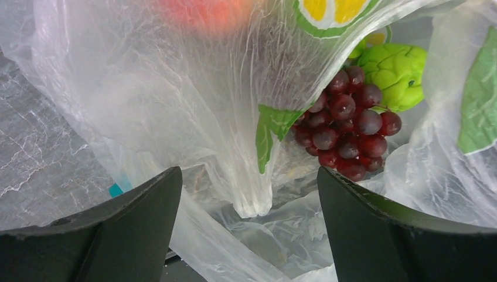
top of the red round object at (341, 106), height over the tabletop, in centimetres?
6.5cm.
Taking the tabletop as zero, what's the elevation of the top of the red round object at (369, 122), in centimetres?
7.3cm.
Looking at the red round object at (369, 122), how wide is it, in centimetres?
2.1cm.
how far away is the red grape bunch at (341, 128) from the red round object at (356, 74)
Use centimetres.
4.7cm.
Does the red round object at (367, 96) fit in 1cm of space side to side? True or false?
False.
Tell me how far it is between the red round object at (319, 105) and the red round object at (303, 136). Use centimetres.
3.9cm.
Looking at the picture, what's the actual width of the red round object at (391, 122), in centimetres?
1.6cm.
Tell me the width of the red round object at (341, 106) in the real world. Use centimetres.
2.0cm.
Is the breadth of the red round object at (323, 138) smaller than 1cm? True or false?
False.
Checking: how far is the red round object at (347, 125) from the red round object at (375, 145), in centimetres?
2.8cm.
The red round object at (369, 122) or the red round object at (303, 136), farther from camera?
The red round object at (303, 136).
